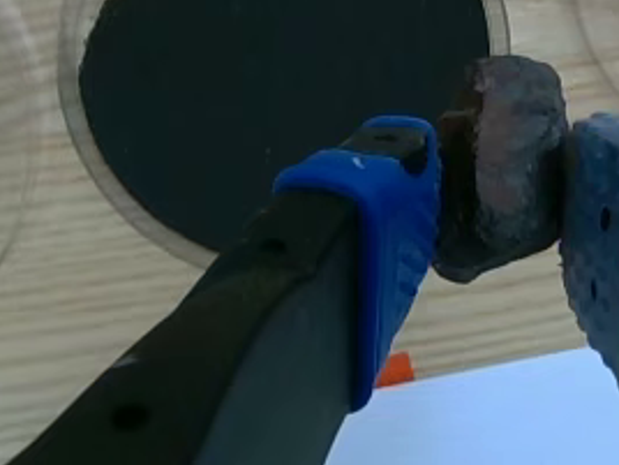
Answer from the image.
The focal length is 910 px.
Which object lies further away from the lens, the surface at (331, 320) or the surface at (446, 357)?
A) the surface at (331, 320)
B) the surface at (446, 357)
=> B
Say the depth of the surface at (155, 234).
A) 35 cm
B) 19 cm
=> B
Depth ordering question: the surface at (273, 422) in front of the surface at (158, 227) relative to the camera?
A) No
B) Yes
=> B
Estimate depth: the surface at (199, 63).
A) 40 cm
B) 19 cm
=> B
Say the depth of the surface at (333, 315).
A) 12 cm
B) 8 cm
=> A
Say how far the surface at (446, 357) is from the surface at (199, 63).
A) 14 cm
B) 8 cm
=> B
